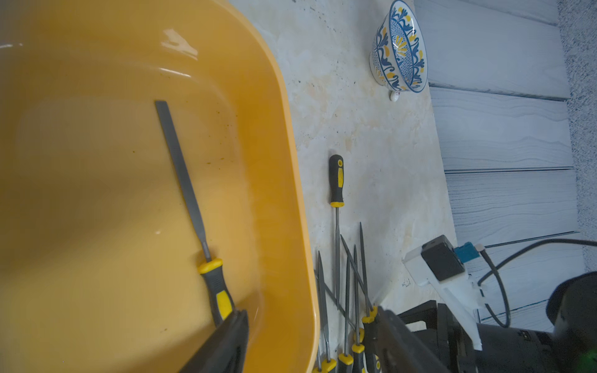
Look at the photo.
> what in-plane offset gets the end effector aligned with the blue patterned bowl at pixel [396, 76] in the wrist cam view
No need to be exact. Say it as you would aloud.
one hundred thirty-eight millimetres to the right, ninety-five millimetres up
> In the approach direction, what's the distance between the fingertips and the blue patterned bowl at pixel [396, 76]? No need to be exact. Say it as you would aloud.
two hundred eighty-eight millimetres
